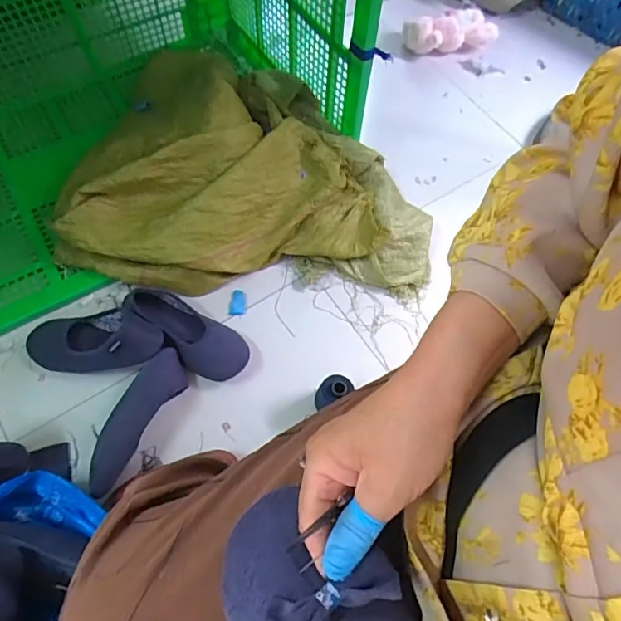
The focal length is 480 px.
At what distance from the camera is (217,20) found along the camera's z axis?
3.931ft

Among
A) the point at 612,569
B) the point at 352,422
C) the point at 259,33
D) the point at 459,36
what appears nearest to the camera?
the point at 612,569

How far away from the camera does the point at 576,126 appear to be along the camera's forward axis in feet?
0.923

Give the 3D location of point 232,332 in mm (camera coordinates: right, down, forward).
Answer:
(-144, 40, 884)

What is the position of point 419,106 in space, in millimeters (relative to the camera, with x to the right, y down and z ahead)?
(274, -511, 1207)

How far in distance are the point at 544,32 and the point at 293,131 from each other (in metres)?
0.865

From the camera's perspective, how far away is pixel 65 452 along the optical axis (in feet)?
2.621

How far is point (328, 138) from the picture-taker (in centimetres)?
98.2

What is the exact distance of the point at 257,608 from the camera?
0.866ft

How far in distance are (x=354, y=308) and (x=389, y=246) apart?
143mm

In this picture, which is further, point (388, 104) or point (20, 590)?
point (388, 104)

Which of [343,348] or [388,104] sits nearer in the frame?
[343,348]

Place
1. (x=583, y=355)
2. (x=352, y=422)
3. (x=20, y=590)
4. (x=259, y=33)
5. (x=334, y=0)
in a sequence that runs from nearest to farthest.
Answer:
(x=583, y=355) < (x=352, y=422) < (x=20, y=590) < (x=334, y=0) < (x=259, y=33)

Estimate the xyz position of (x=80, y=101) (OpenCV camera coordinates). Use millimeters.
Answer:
(-539, -490, 1130)

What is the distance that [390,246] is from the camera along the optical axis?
0.957 metres

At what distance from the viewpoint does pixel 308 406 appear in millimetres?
853

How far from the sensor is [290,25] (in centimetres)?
99.9

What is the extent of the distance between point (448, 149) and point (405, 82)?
0.199 meters

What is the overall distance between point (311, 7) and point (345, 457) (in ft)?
3.019

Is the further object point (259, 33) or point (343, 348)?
point (259, 33)

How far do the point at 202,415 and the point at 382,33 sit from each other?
116.5cm

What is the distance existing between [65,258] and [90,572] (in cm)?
71.4

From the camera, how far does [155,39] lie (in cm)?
116.7
